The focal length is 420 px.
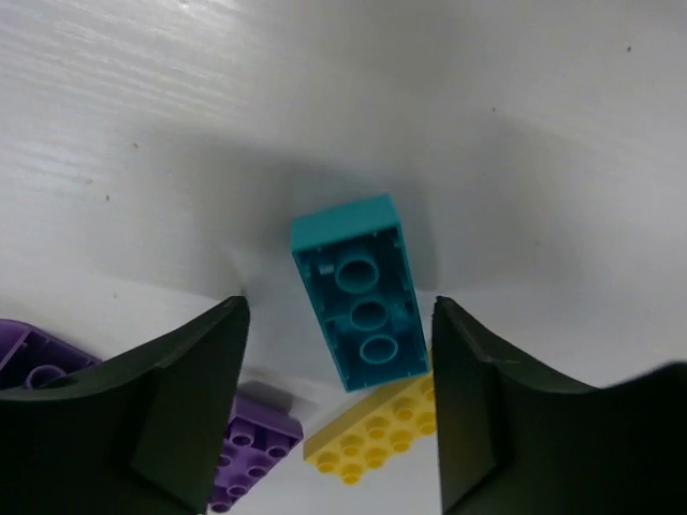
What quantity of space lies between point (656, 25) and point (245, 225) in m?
0.132

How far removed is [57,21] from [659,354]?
0.253 meters

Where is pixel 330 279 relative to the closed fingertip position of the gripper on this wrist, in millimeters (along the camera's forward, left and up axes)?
(-18, -2, 11)

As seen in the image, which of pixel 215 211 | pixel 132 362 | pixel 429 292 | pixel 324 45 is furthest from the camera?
pixel 429 292

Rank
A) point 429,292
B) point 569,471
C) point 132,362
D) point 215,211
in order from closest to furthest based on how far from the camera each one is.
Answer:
1. point 569,471
2. point 132,362
3. point 215,211
4. point 429,292

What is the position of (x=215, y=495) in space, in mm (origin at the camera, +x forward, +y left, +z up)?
(186, 57, -104)

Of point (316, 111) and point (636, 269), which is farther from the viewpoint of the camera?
point (636, 269)

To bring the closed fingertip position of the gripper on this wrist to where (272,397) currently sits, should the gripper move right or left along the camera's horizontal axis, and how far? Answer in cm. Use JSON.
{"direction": "left", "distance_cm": 2.5}

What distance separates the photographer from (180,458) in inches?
3.56

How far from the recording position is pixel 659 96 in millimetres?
126

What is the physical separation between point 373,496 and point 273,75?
0.219 m

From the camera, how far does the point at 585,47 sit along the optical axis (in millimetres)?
117

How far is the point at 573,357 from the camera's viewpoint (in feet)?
0.609

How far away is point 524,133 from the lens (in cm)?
12.9

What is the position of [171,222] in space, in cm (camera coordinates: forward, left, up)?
(13.4, 5.5, 1.2)

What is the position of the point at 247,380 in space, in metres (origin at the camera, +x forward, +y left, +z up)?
(0.176, 0.040, -0.050)

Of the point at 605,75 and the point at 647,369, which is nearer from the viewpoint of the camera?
the point at 605,75

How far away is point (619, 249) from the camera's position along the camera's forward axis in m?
0.156

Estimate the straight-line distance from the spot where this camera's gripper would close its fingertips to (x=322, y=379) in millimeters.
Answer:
45

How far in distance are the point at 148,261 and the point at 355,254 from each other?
7.2 centimetres

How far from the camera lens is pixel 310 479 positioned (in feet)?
0.717

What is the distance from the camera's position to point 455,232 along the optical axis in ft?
0.478

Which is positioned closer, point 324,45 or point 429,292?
point 324,45

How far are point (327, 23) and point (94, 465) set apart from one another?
0.356ft

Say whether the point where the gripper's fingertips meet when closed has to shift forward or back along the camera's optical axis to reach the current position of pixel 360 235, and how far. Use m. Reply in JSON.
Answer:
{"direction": "back", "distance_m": 0.026}

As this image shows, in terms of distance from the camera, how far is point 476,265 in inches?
6.07

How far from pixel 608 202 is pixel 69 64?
0.169 m
